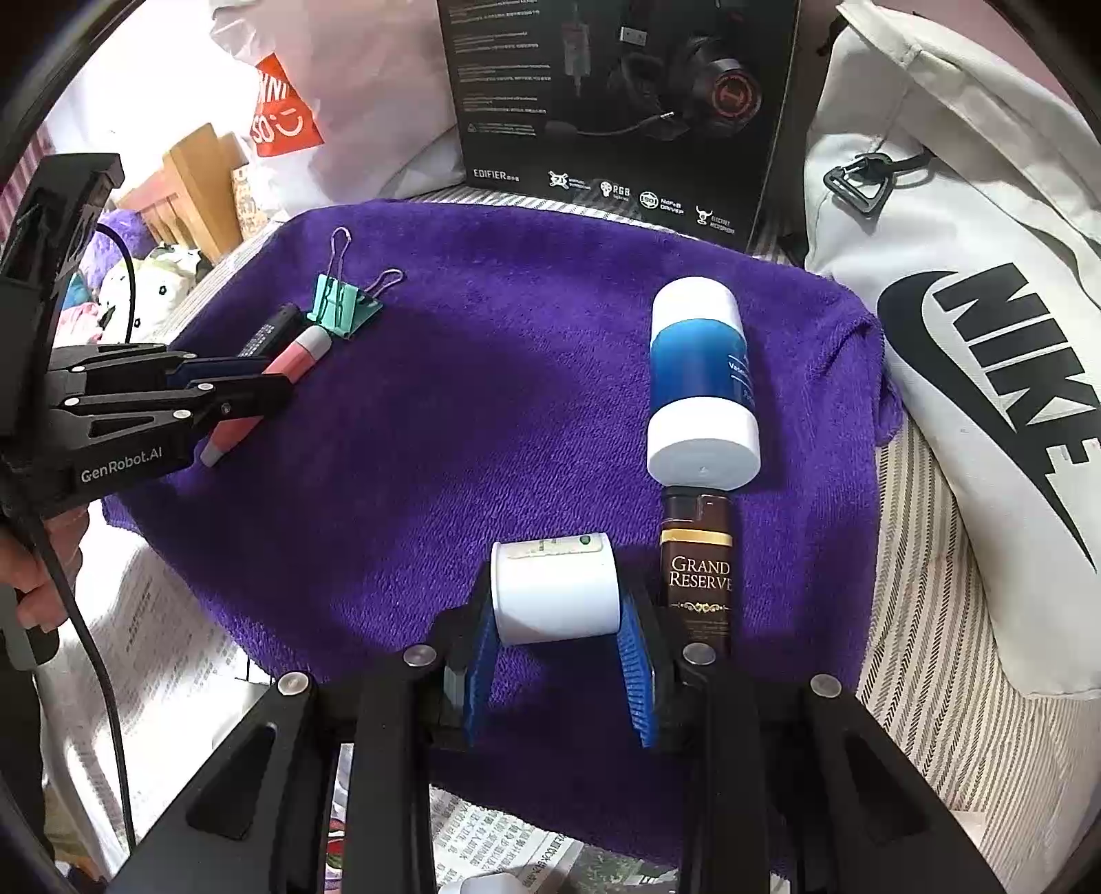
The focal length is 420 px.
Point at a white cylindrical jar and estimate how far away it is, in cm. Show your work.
Pixel: (554, 592)
Endpoints: (491, 595), (618, 583)
Apparent span = √((618 - 491)² + (595 - 583)²) = 128 px
Actual span ≈ 3.2 cm
Distance from the camera = focal length × actual span / apparent span = 420 × 3.2 / 128 = 10.5 cm
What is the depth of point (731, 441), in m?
0.110
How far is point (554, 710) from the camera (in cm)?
10.8
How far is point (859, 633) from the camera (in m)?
0.084
